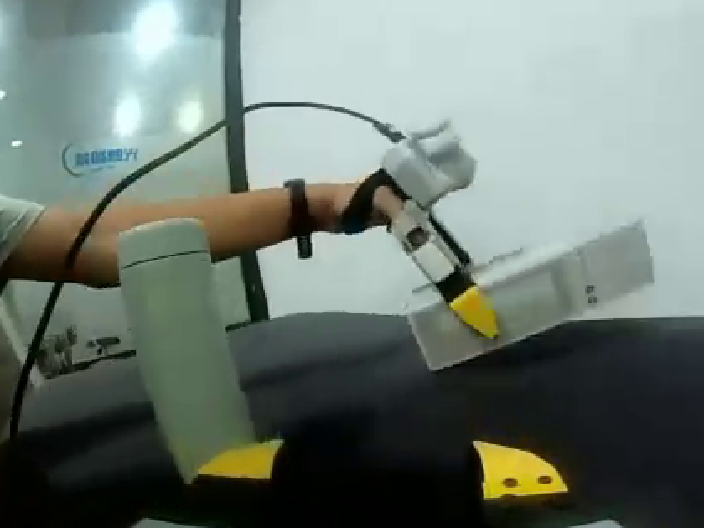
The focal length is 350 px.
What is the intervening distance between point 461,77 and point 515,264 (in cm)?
35.2

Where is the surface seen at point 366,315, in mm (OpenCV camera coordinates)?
(28, 104, 704)

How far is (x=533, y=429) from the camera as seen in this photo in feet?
0.612

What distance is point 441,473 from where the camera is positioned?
16.8 centimetres

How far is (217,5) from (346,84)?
0.849 m

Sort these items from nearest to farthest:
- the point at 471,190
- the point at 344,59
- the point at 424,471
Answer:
the point at 424,471
the point at 471,190
the point at 344,59

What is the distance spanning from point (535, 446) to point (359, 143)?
620mm

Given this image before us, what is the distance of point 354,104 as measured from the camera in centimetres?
66.8

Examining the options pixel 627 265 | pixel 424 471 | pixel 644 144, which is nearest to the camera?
pixel 424 471

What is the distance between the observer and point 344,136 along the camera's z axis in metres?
0.701

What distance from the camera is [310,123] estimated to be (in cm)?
78.0

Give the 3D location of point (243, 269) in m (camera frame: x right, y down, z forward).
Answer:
(-0.335, 0.013, 1.063)

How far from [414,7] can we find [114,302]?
1003mm

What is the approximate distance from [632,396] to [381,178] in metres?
0.264

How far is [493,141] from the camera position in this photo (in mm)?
468

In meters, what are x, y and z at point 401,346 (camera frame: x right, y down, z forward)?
(0.063, 0.107, 0.448)

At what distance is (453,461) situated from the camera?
0.579ft

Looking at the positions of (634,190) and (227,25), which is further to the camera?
(227,25)

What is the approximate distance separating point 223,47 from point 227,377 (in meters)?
1.240

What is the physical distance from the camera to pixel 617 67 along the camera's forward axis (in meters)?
0.306

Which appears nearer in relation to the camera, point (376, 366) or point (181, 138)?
point (376, 366)

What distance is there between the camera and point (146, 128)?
0.875 meters

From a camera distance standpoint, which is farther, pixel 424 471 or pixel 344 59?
pixel 344 59
